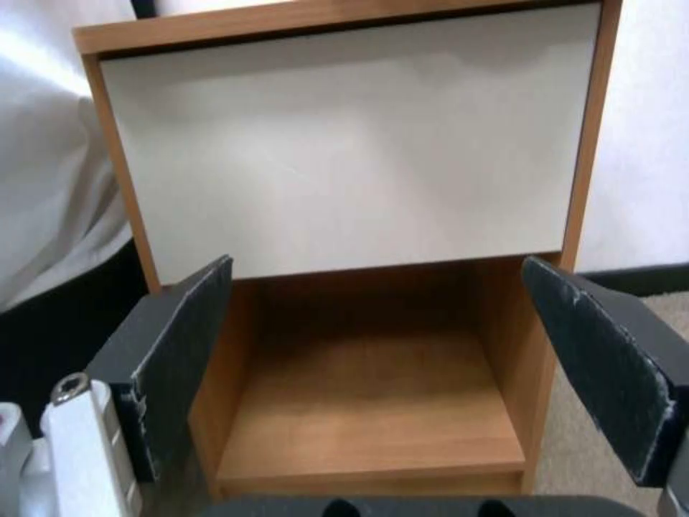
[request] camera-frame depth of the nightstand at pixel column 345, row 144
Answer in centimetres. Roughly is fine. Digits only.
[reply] 26
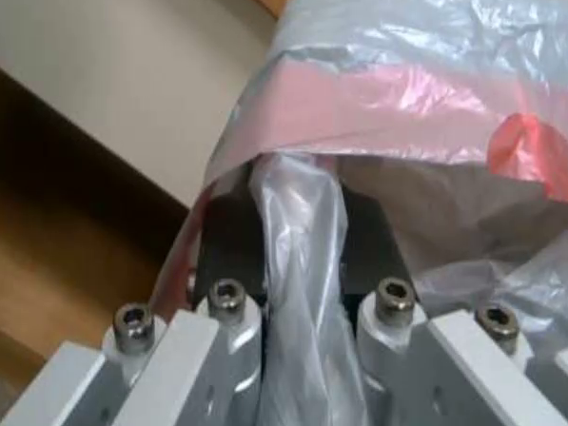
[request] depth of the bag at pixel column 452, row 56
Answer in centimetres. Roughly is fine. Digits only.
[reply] 10
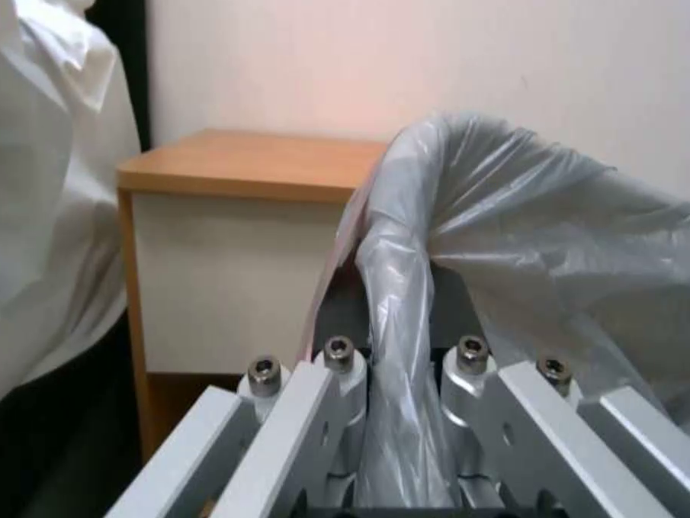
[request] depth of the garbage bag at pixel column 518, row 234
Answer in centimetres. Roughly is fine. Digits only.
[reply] 15
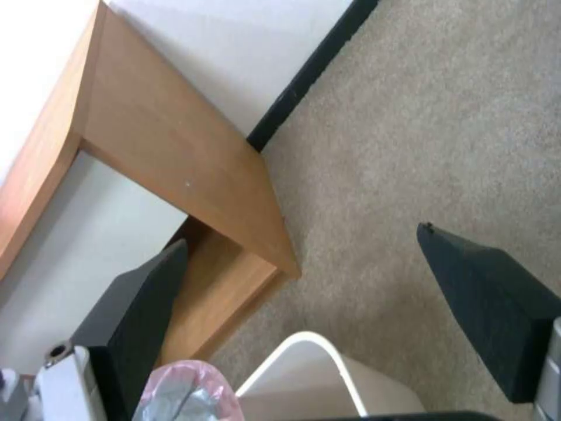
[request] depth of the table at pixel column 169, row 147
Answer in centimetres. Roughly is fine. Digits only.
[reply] 44
